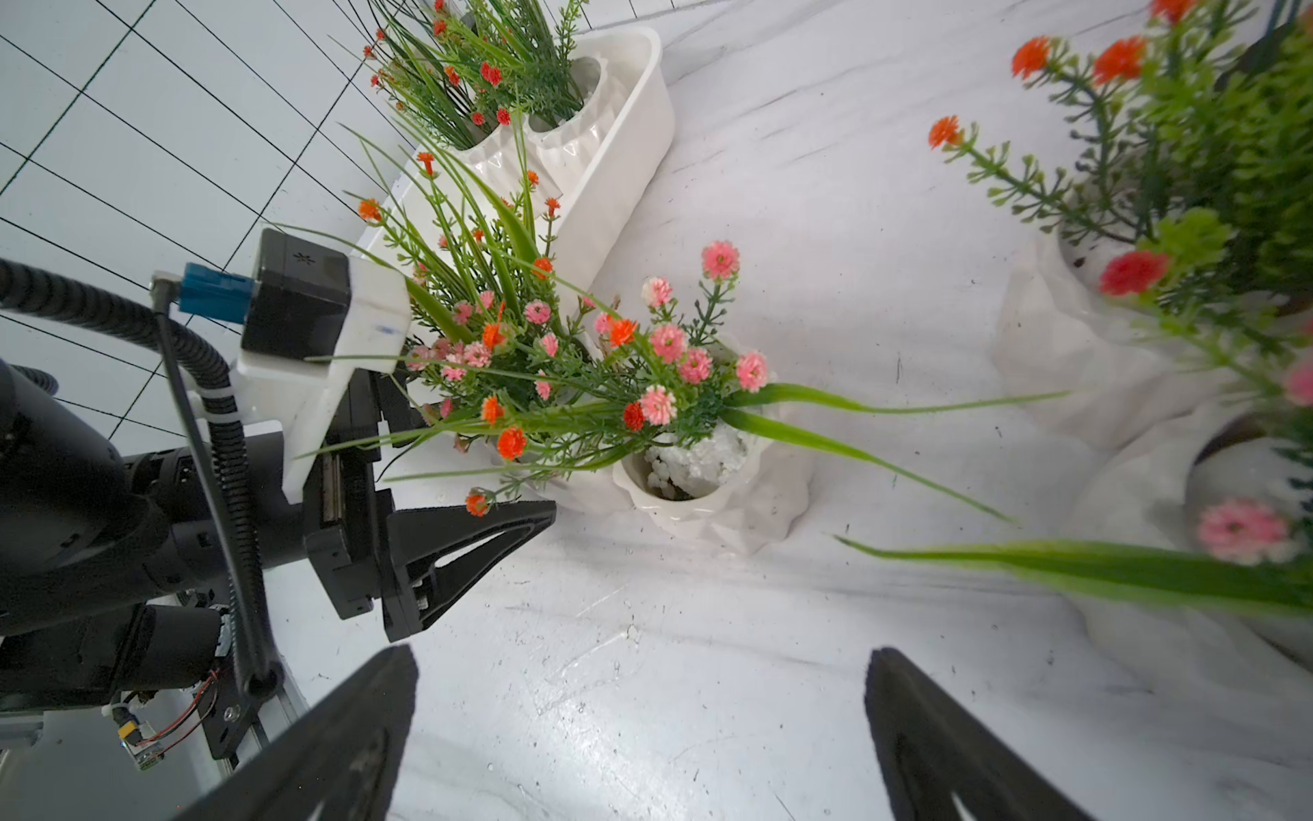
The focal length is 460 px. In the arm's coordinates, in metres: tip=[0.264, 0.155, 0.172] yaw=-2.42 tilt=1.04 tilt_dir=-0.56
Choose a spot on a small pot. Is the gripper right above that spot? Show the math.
Small pot: pixel (745, 514)
Where the gripper would land: (779, 681)
Error right in the image ≈ 0.003 m
Error up in the image ≈ 0.060 m
Image right, in the arm's axes = (cos(yaw), sin(yaw)) = (cos(-2.42), sin(-2.42)) = (-0.751, -0.661)
Image up, in the arm's axes = (-sin(yaw), cos(yaw)) = (0.661, -0.751)
Move = error right × image right + error up × image up = 0.003 × (-0.751, -0.661) + 0.060 × (0.661, -0.751) = (0.037, -0.047) m
New position = tip + move = (0.264, 0.155) + (0.037, -0.047) = (0.301, 0.108) m
Length of the move = √(0.037² + (-0.047)²) = 0.060 m
Lined up (within 0.02 m)? 0.060 ≥ 0.02, so no
